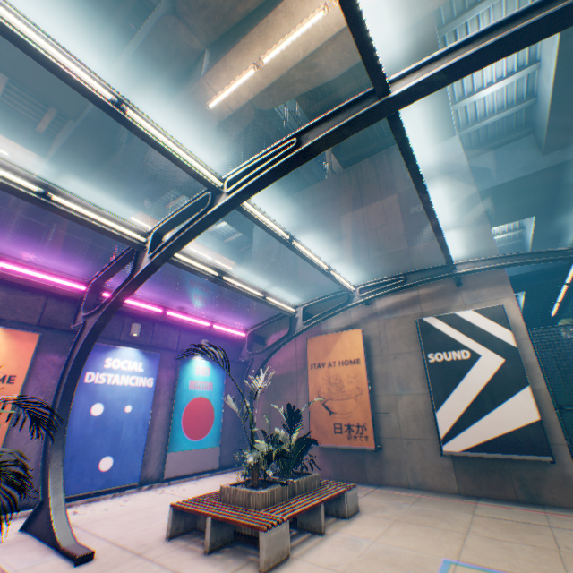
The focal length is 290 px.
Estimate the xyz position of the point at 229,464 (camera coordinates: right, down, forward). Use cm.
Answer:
(-258, 805, 1298)

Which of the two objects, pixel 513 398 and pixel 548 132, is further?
pixel 548 132

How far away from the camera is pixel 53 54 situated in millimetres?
3930

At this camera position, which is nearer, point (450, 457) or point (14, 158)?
point (450, 457)

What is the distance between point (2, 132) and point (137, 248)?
38.9 ft

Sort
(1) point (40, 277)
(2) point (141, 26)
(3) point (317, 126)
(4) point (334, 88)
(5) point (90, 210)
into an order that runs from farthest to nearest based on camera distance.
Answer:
(4) point (334, 88)
(2) point (141, 26)
(1) point (40, 277)
(5) point (90, 210)
(3) point (317, 126)

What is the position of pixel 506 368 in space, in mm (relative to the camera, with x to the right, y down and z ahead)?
(6653, 2480, 8672)

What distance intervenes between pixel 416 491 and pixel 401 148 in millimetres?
10251

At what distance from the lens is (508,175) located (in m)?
14.6

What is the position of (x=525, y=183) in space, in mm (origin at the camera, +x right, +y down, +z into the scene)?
(12232, -5282, 14633)

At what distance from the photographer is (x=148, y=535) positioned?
20.0ft

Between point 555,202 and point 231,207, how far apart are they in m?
18.0

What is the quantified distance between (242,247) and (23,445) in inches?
735

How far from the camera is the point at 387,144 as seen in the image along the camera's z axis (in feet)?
50.6

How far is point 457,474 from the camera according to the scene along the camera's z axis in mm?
9188

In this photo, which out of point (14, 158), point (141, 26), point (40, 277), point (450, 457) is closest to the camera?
point (40, 277)

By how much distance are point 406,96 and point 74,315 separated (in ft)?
35.4

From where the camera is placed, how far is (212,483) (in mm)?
10555

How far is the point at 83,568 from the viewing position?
190 inches

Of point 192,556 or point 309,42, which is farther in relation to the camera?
point 309,42

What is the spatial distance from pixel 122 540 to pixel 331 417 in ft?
24.4

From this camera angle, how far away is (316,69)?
9828mm

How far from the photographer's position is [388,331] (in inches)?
470
